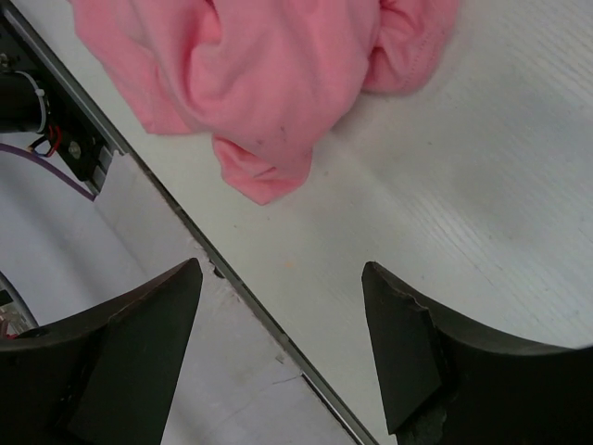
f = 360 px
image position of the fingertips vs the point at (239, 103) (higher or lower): Lower.
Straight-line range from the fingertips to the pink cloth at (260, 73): 92 mm.
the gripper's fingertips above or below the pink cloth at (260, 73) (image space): Below.
